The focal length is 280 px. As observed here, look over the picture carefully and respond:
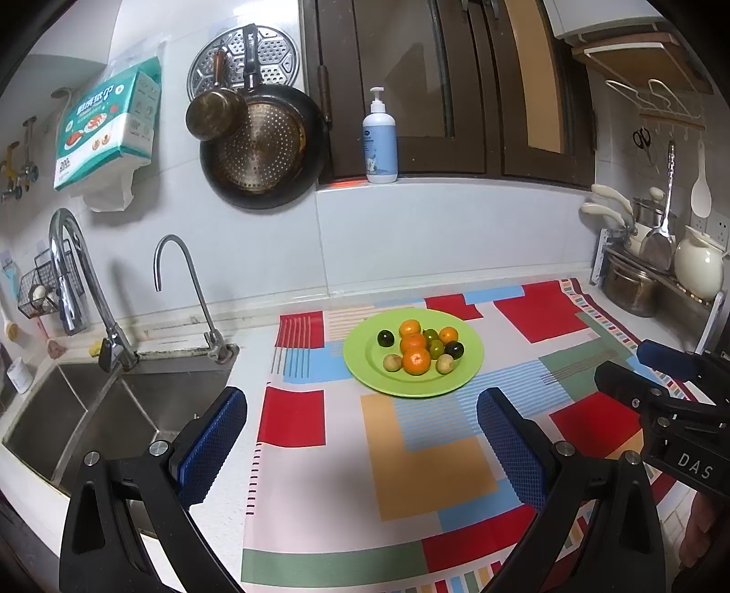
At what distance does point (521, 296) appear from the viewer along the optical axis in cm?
55.1

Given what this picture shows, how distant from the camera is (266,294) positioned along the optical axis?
0.540 metres

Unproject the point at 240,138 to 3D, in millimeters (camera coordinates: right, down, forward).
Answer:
(-192, -271, 352)

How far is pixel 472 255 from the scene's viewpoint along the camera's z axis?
21.53 inches

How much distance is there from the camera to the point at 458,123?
1.529ft

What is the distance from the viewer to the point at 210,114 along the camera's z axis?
0.282 metres

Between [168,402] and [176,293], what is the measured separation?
0.240m

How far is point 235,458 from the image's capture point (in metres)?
0.280

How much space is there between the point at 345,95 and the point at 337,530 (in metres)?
0.661

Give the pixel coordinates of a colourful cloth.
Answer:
[411,479]

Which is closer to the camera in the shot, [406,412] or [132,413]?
[406,412]

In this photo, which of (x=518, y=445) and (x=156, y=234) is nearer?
(x=518, y=445)

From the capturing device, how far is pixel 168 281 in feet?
1.630

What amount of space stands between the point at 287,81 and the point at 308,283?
388mm

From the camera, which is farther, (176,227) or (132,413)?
(176,227)

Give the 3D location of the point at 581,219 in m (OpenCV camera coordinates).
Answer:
(0.558, -0.229, 0.522)

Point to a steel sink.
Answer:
(91, 411)

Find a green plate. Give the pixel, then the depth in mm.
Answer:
[365,365], 405 mm

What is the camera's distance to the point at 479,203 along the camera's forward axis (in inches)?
19.35

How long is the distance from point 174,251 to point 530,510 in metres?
0.696
